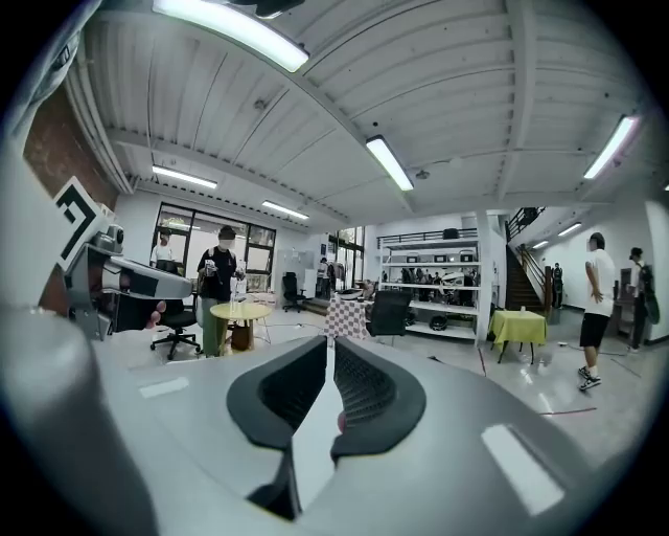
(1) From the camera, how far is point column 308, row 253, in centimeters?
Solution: about 567.1 centimeters
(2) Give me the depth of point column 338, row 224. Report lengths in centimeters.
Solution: about 505.4 centimeters
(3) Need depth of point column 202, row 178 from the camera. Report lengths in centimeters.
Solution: about 215.1 centimeters
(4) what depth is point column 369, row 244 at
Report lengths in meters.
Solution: about 6.136 meters
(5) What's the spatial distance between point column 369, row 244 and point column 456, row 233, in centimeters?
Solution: about 370.7 centimeters
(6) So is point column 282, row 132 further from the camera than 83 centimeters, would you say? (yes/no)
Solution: yes
